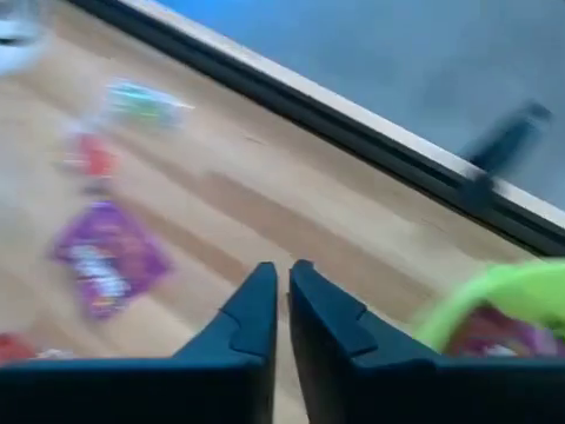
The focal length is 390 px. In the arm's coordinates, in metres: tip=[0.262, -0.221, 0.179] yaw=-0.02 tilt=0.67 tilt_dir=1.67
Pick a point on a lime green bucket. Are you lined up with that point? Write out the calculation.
Lime green bucket: at (554, 293)
Going straight down, the gripper lands at: (285, 313)
Offset right in the image ≈ 0.133 m
Offset up in the image ≈ 0.003 m
Image right, in the arm's axes = (cos(yaw), sin(yaw)) = (cos(-0.02), sin(-0.02)) = (1.000, -0.020)
Image up, in the arm's axes = (-sin(yaw), cos(yaw)) = (0.020, 1.000)
Move = offset right × image right + offset up × image up = 0.133 × (1.000, -0.020) + 0.003 × (0.020, 1.000) = (0.133, 0.000) m
Target = tip + move = (0.262, -0.221) + (0.133, 0.000) = (0.395, -0.221) m
Distance to move = √(0.133² + 0.000²) = 0.133 m
Lined up (within 0.02 m)? 0.133 ≥ 0.02, so no
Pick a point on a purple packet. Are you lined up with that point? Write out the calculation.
Purple packet: at (115, 259)
Going straight down, the gripper lands at: (285, 313)
Offset right in the image ≈ -0.135 m
Offset up in the image ≈ 0.042 m
Image right, in the arm's axes = (cos(yaw), sin(yaw)) = (cos(-0.02), sin(-0.02)) = (1.000, -0.020)
Image up, in the arm's axes = (-sin(yaw), cos(yaw)) = (0.020, 1.000)
Move = offset right × image right + offset up × image up = -0.135 × (1.000, -0.020) + 0.042 × (0.020, 1.000) = (-0.134, 0.045) m
Target = tip + move = (0.262, -0.221) + (-0.134, 0.045) = (0.128, -0.176) m
Distance to move = √((-0.134)² + 0.045²) = 0.141 m
Lined up (within 0.02 m)? 0.141 ≥ 0.02, so no
